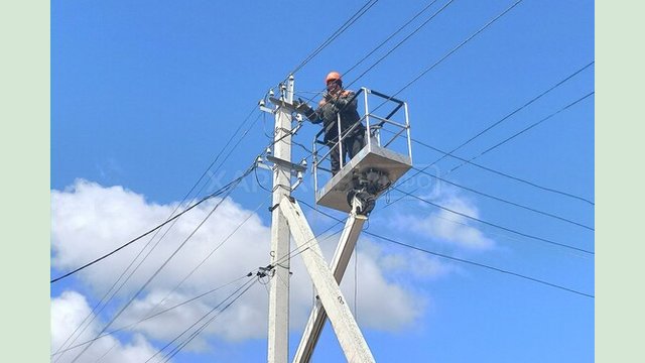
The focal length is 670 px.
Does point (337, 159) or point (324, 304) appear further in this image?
point (337, 159)

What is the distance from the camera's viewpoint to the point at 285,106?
42.7 ft

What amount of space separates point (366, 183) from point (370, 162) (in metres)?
0.36

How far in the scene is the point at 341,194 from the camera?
1135 centimetres

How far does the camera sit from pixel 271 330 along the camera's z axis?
407 inches

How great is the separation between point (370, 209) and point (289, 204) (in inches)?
58.1

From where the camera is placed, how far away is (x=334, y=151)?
11.9 metres

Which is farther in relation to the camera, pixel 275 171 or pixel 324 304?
pixel 275 171

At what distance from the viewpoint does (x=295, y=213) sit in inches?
446

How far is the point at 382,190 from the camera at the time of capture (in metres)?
11.0

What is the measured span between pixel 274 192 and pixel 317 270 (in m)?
2.15

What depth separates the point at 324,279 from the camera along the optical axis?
10.1 m

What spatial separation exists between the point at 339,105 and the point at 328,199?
1739 millimetres

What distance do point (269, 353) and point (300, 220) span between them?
2237 mm

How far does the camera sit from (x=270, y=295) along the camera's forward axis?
10.7m

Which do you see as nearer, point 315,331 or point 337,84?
point 315,331

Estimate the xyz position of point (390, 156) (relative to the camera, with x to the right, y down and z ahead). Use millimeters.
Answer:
(1092, -397, 10688)

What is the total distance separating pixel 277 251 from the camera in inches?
436

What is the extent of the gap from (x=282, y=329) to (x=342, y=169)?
2758 millimetres

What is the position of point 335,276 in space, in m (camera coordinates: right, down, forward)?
(0.20, 1.52, 10.64)

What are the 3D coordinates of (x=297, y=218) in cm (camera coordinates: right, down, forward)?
(-42, 62, 1120)
